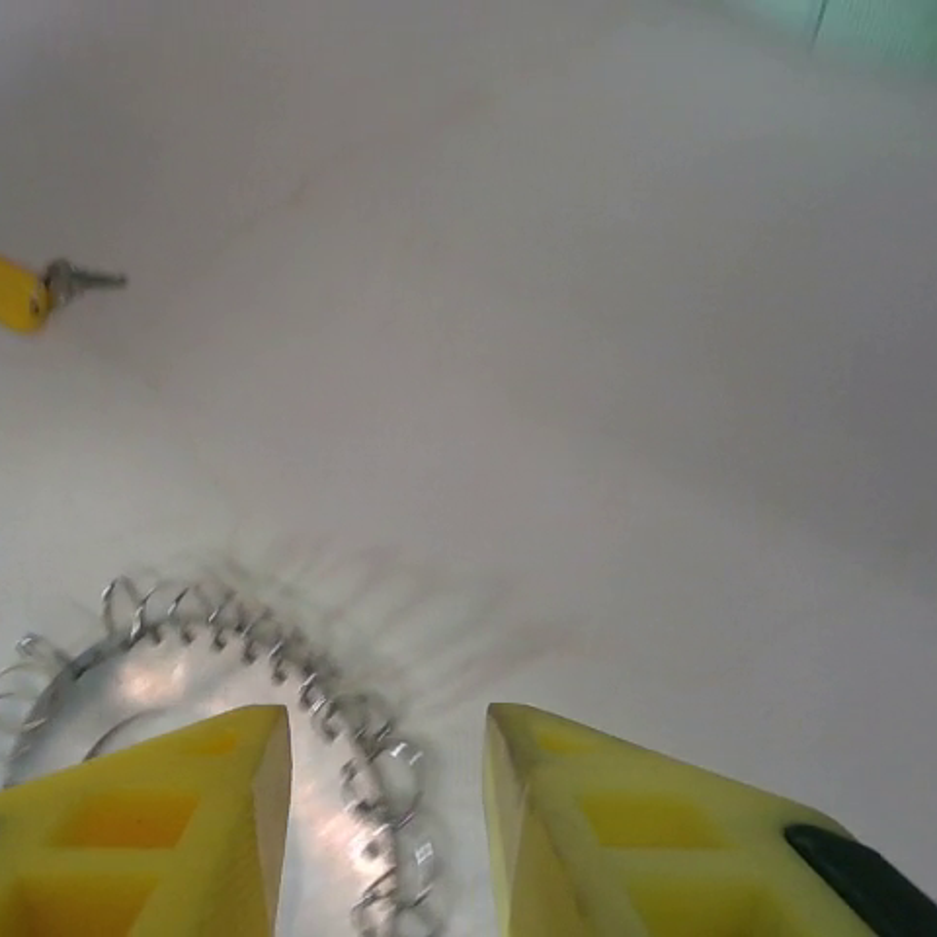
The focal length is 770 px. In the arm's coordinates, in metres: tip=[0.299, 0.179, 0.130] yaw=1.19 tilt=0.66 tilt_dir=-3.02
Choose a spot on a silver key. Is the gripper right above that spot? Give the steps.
Silver key: at (65, 282)
Spot straight below the gripper: (544, 634)
Gap right in the picture ≈ -0.170 m
Gap up in the picture ≈ 0.120 m
Picture right, in the arm's axes = (cos(yaw), sin(yaw)) = (cos(1.19), sin(1.19)) = (0.372, 0.928)
Picture up, in the arm's axes = (-sin(yaw), cos(yaw)) = (-0.928, 0.372)
Move = gap right × picture right + gap up × picture up = -0.170 × (0.372, 0.928) + 0.120 × (-0.928, 0.372) = (-0.175, -0.113) m
Goal = tip + move = (0.299, 0.179) + (-0.175, -0.113) = (0.124, 0.066) m
Length of the move = √((-0.175)² + (-0.113)²) = 0.208 m
Lined up (within 0.02 m)? 0.208 ≥ 0.02, so no
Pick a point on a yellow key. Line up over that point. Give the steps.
Yellow key: at (4, 291)
Spot straight below the gripper: (544, 634)
Gap right in the picture ≈ -0.194 m
Gap up in the picture ≈ 0.117 m
Picture right, in the arm's axes = (cos(yaw), sin(yaw)) = (cos(1.19), sin(1.19)) = (0.372, 0.928)
Picture up, in the arm's axes = (-sin(yaw), cos(yaw)) = (-0.928, 0.372)
Move = gap right × picture right + gap up × picture up = -0.194 × (0.372, 0.928) + 0.117 × (-0.928, 0.372) = (-0.181, -0.137) m
Goal = tip + move = (0.299, 0.179) + (-0.181, -0.137) = (0.118, 0.042) m
Length of the move = √((-0.181)² + (-0.137)²) = 0.227 m
Lined up to begin with (within 0.02 m)? 0.227 ≥ 0.02, so no
